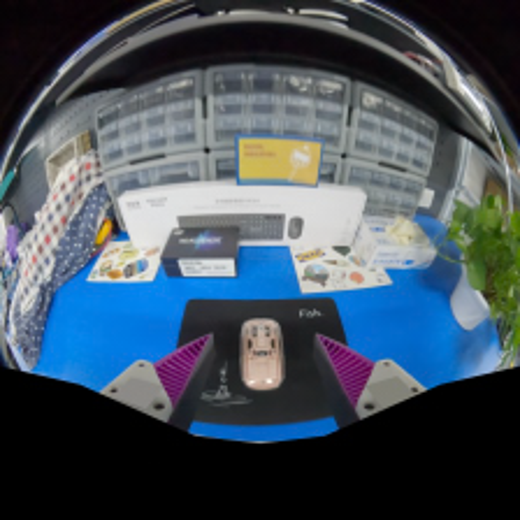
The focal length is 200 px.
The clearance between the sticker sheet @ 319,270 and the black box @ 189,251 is 0.12 meters.
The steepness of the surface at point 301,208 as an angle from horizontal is 89 degrees.
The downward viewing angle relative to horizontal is 43 degrees.
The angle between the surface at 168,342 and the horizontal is 0 degrees.
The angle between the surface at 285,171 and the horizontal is 89 degrees.
